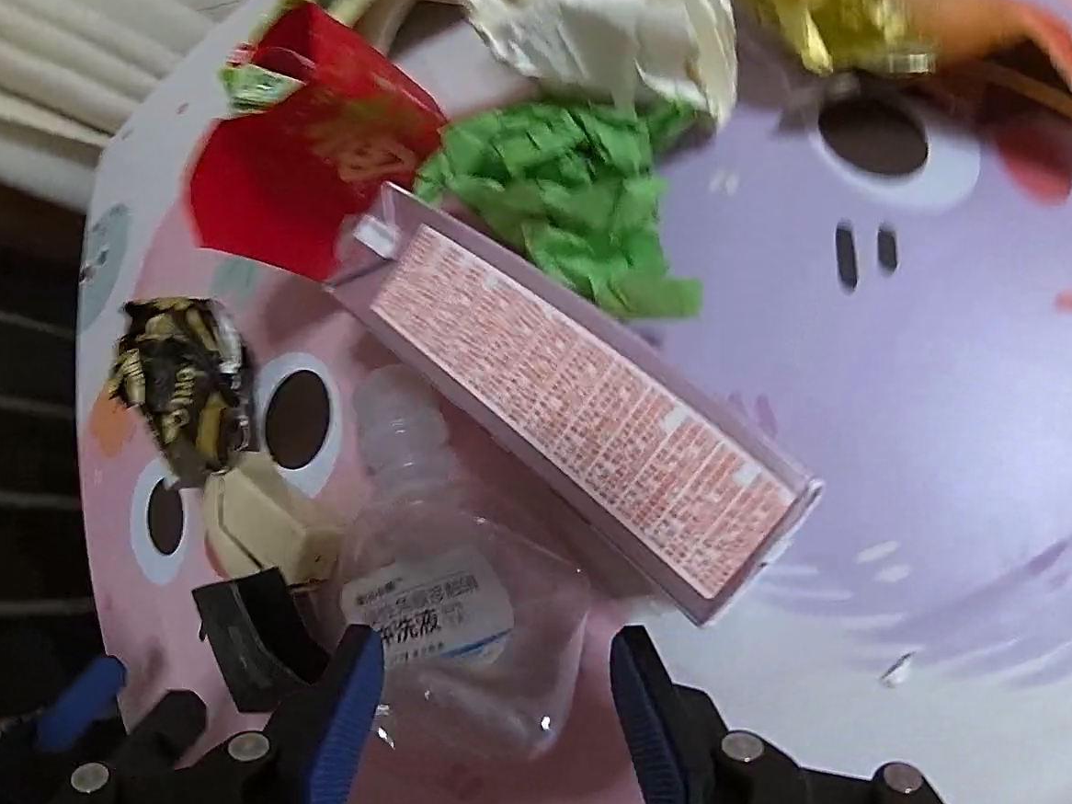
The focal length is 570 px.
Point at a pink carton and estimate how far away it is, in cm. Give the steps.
Position in the image: (577, 421)
Endpoints: (515, 454), (617, 325)
Size in pixels = √((617 - 515)² + (454 - 325)²) = 164 px
True size ≈ 3.3 cm
Depth = focal length × true size / size in pixels = 570 × 3.3 / 164 = 11.5 cm
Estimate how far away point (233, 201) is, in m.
0.151
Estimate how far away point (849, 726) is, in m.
0.124
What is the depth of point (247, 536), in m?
0.195
